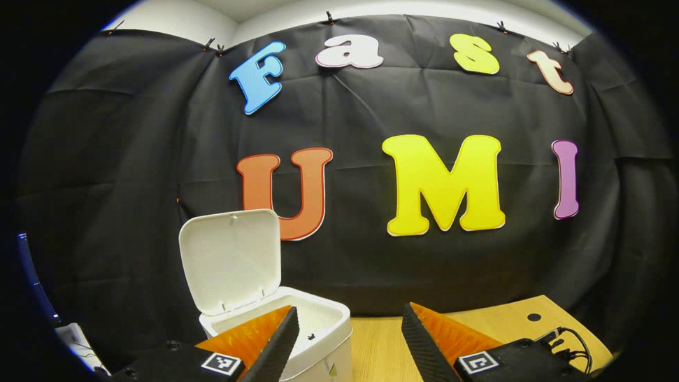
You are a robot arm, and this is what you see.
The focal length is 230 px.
What's the 3D distance the garbage bin seen at 322,371 to the spot at pixel 409,113?
26.6in
Figure out whether the garbage bin seen at 322,371 or the spot at pixel 362,106 is nearer the camera.
the garbage bin seen at 322,371
Which is closer to the camera if you compare the spot at pixel 422,294 and the spot at pixel 385,357?
the spot at pixel 385,357
How far is the spot at pixel 491,205 from where the picture was taken?
19.7in
